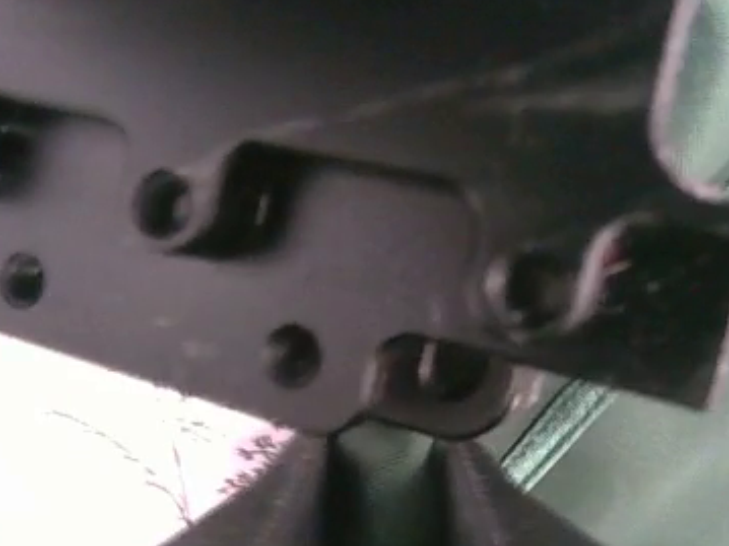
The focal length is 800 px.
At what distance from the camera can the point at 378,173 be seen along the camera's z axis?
4.2cm

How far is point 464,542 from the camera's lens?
9.8 cm

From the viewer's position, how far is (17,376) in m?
0.143

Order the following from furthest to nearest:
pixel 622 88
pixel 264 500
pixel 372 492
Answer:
pixel 372 492 → pixel 264 500 → pixel 622 88

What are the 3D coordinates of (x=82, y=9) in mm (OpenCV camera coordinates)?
(-15, -14, 45)

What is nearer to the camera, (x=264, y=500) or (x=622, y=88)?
(x=622, y=88)

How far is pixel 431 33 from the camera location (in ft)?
0.124

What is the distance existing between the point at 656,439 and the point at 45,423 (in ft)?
0.392

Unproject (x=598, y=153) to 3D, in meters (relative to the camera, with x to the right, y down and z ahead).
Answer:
(0.011, -0.005, 0.036)

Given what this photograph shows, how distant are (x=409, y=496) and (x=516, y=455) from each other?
0.034m

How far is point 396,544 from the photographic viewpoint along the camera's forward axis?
13.1 centimetres

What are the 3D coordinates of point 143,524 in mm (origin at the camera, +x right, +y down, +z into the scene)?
(-42, 48, 149)

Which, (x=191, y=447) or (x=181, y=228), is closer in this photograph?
(x=181, y=228)

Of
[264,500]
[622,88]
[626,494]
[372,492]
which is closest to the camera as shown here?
[622,88]

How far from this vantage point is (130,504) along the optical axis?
0.148 metres

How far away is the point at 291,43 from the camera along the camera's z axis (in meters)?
0.041

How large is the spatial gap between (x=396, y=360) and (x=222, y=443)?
108 mm

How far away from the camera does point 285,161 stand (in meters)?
0.044

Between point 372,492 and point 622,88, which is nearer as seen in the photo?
point 622,88

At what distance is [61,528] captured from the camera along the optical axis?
0.482 ft

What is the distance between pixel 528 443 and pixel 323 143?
0.127 meters

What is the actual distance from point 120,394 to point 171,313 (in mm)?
104
